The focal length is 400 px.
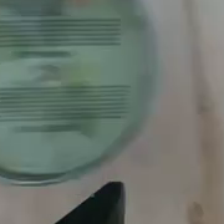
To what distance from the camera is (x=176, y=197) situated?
0.183 m

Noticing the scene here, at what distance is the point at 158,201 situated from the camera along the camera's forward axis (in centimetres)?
18.3

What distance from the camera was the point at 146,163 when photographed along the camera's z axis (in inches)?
7.23

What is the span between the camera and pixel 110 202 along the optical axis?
89 millimetres

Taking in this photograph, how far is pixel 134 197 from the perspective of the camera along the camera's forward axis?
0.600 ft

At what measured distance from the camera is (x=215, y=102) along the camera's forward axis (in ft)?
0.607

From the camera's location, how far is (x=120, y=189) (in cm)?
9.8

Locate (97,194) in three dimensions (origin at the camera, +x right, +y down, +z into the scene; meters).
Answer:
(-0.003, 0.020, 0.095)

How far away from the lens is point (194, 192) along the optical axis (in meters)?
0.183

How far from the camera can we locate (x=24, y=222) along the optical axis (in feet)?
0.599
